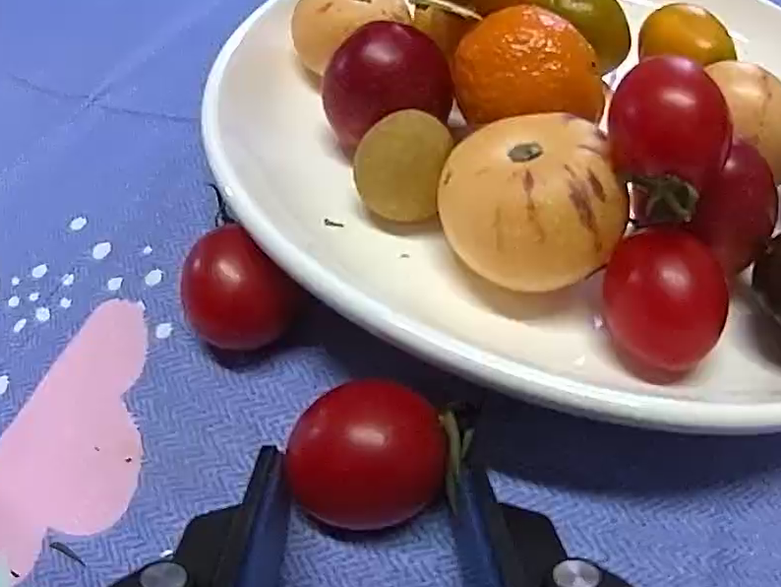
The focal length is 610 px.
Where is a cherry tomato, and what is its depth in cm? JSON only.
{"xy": [366, 451], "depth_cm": 10.7}
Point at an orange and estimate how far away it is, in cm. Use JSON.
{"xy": [524, 60], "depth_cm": 14.7}
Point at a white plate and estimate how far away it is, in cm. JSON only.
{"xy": [480, 322], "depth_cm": 14.1}
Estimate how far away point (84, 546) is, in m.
0.120
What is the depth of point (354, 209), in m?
0.167
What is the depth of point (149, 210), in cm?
18.6
